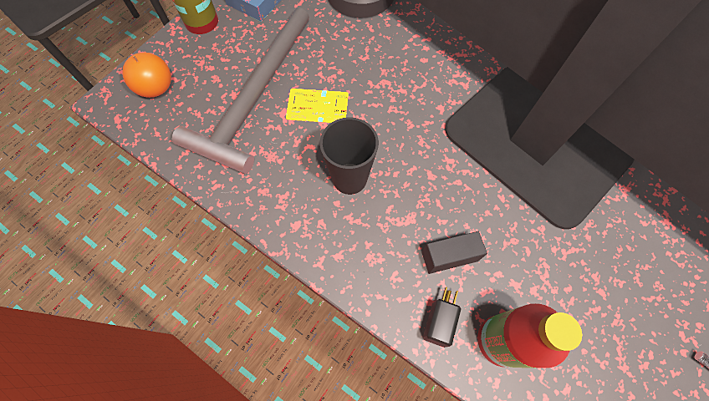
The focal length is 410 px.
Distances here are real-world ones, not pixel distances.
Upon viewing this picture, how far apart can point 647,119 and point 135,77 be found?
0.617 metres

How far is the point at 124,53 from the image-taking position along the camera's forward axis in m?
1.823

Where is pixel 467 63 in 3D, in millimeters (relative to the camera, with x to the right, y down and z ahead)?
(173, -210, 624)

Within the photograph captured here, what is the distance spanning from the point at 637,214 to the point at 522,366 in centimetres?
28.7

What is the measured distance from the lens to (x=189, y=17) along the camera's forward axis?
0.613 m

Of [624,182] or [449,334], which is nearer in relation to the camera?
[449,334]

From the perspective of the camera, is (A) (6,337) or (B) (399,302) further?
(A) (6,337)

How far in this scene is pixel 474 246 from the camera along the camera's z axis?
1.558 ft

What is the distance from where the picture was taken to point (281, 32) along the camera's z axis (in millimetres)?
614

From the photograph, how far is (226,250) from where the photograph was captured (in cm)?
148.9

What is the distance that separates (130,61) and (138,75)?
2.4 centimetres

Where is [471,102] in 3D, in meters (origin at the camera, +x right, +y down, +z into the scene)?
(0.167, -0.141, 0.586)

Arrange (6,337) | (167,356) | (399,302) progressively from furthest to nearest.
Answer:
(167,356), (6,337), (399,302)

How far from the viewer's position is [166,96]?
0.600 meters

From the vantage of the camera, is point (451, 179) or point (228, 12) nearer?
point (451, 179)

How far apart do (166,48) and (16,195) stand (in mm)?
1389

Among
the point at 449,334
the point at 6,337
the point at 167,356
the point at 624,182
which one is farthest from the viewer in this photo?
the point at 167,356

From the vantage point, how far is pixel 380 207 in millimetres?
536

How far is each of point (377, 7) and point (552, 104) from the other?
323mm

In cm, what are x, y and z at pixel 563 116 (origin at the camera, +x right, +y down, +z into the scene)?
(23.8, -9.6, 46.5)

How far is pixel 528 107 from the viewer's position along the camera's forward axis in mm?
583

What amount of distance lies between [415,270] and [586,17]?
1.060 feet

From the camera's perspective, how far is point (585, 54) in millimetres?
395
